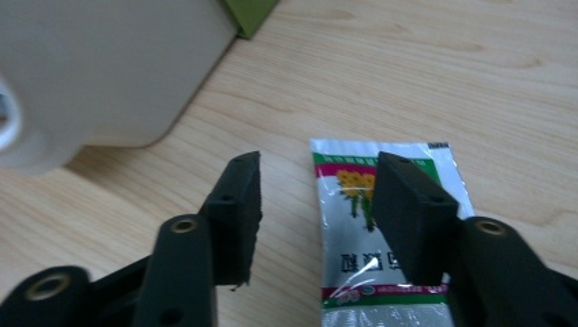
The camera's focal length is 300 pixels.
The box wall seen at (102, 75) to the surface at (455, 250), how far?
About 12.8 cm.
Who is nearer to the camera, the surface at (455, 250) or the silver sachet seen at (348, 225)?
The surface at (455, 250), it seems.
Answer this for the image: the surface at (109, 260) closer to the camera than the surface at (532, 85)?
Yes.
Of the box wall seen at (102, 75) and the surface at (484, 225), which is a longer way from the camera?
The box wall seen at (102, 75), I'd say.
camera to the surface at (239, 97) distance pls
17.0 cm from the camera.
